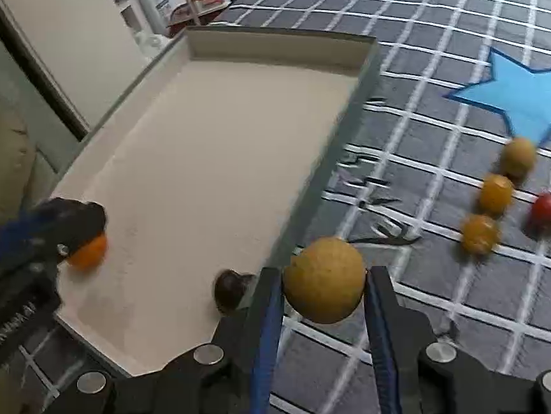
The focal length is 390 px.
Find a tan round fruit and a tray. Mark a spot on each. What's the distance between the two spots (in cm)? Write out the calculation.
Tan round fruit: at (324, 280), depth: about 10.8 cm
Tray: at (281, 41), depth: about 33.2 cm
Offset across the image: about 15.6 cm
Depth offset = 33.2 - 10.8 = 22.4 cm
Straight-line distance = sqrt(offset across the image^2 + depth offset^2) = sqrt(15.6^2 + 22.4^2) = 27.3 cm
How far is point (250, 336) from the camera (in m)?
0.087
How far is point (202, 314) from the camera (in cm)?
21.6
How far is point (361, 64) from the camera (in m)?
0.318
